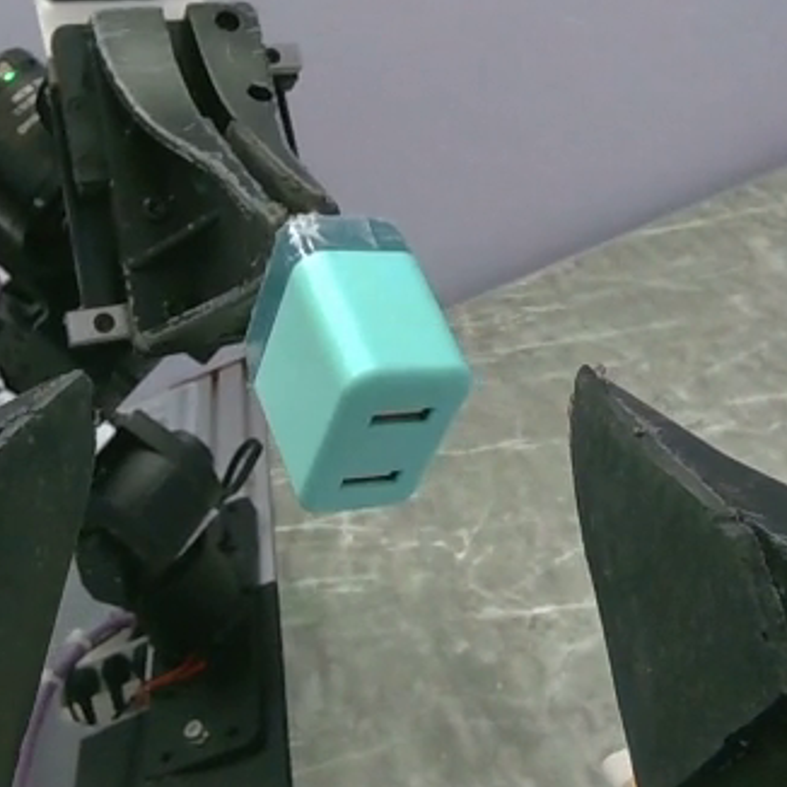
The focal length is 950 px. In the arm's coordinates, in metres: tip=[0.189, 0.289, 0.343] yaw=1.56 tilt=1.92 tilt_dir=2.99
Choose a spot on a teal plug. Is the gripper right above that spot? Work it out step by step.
Teal plug: at (360, 380)
Going straight down, the gripper lands: below the picture
Offset right in the picture ≈ 0.004 m
Offset up in the picture ≈ 0.009 m
Picture right, in the arm's axes = (cos(yaw), sin(yaw)) = (cos(1.56), sin(1.56)) = (0.011, 1.000)
Picture up, in the arm's axes = (-sin(yaw), cos(yaw)) = (-1.000, 0.011)
Move = offset right · picture right + offset up · picture up = 0.004 · (0.011, 1.000) + 0.009 · (-1.000, 0.011) = (-0.009, 0.004) m
Target = tip + move = (0.189, 0.289) + (-0.009, 0.004) = (0.180, 0.293) m
Distance to move = √((-0.009)² + 0.004²) = 0.010 m
Lined up (within 0.02 m)? 0.010 < 0.02, so yes
